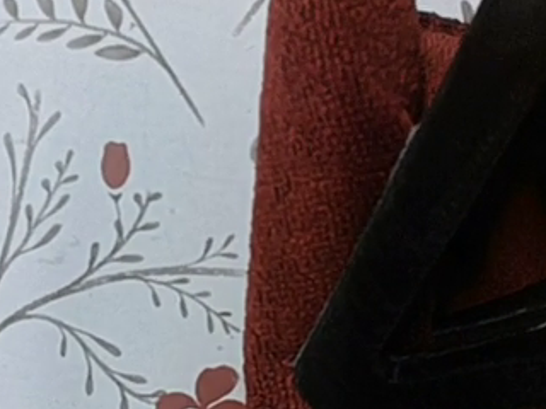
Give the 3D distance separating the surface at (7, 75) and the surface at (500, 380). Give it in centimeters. approx 10 cm
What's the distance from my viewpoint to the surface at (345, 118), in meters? Depth: 0.08 m.
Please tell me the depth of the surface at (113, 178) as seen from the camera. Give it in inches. 4 in or so.
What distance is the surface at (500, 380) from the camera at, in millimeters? It's 72 mm away.
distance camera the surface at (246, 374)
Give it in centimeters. Estimated at 10 cm.
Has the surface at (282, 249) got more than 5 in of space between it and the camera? no
